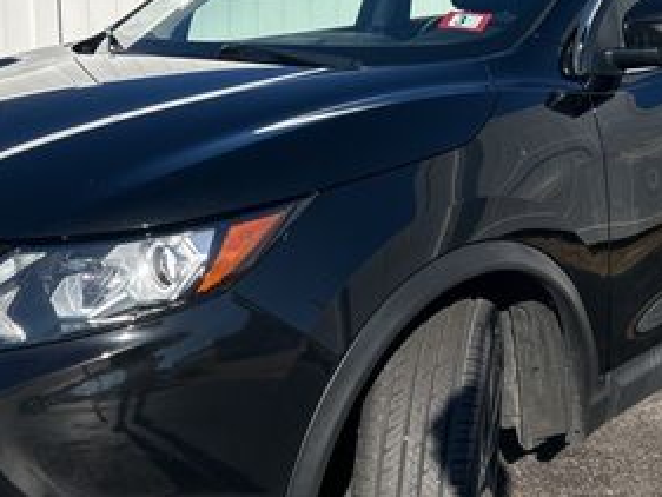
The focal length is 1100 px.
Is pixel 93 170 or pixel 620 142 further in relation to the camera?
pixel 620 142

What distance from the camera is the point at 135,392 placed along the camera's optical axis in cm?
177

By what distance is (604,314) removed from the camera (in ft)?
8.48

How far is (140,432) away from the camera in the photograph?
1795mm

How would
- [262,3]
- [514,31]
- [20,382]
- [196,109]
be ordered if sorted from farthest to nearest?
1. [262,3]
2. [514,31]
3. [196,109]
4. [20,382]

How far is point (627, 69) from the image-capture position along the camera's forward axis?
2.62 metres

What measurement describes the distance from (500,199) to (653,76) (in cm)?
73

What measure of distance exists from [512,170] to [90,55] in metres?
1.38

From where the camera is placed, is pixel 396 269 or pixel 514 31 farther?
pixel 514 31

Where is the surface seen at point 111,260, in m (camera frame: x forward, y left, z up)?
(1.81, 0.36, -0.02)

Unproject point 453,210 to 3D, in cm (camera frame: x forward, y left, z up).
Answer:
(213, -24, 7)

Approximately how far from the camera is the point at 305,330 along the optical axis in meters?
1.90

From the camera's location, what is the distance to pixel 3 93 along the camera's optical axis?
2514 mm

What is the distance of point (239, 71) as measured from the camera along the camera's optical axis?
2452mm

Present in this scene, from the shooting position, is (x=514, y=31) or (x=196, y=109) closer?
(x=196, y=109)

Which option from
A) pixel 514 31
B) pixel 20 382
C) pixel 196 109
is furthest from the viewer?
pixel 514 31

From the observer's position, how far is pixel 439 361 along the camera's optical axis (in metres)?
2.17

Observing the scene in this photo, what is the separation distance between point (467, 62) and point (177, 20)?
1.20 meters

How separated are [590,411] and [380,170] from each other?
37.1 inches

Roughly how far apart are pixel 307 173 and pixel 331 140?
0.10 m

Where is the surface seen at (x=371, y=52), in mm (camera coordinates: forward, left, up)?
(2583, -94, 461)

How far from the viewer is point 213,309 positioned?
1813mm

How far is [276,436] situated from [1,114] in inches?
36.3
